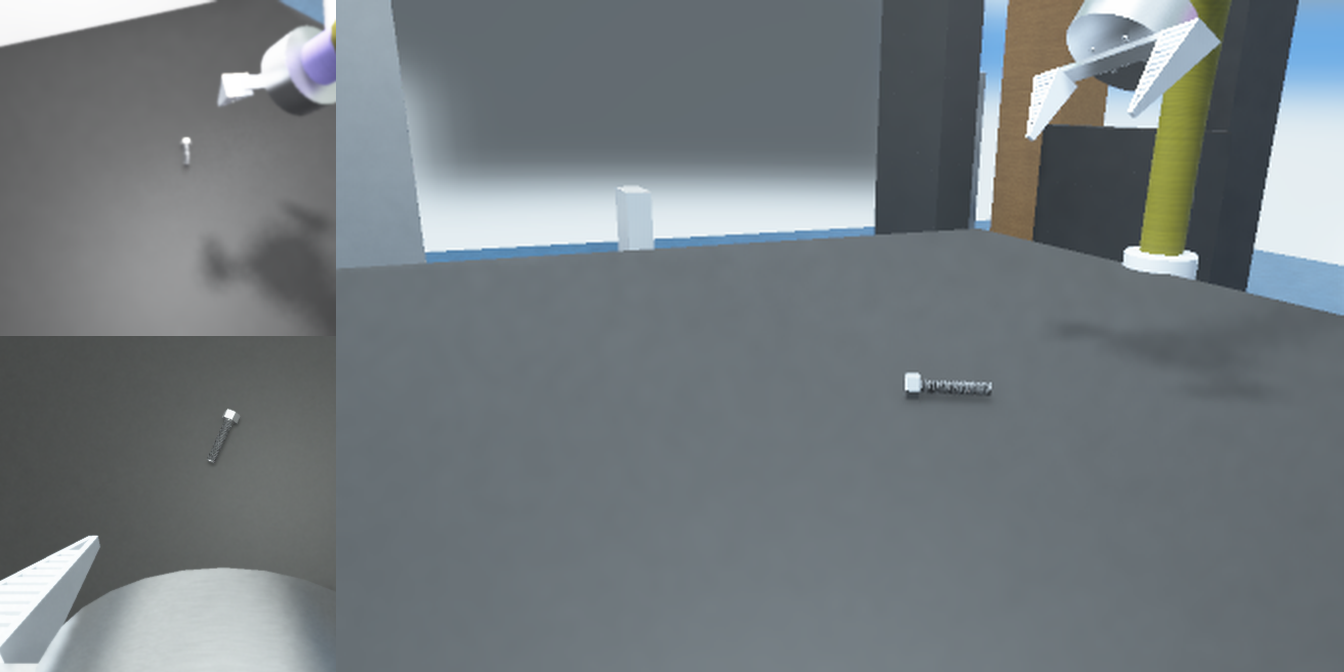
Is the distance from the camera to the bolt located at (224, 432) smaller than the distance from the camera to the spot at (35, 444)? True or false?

True.

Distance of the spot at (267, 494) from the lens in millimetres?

296mm.

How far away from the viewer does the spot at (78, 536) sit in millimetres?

367mm.

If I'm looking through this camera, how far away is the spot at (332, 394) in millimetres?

284mm.

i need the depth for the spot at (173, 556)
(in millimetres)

324mm.

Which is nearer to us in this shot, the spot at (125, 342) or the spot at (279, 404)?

The spot at (279, 404).

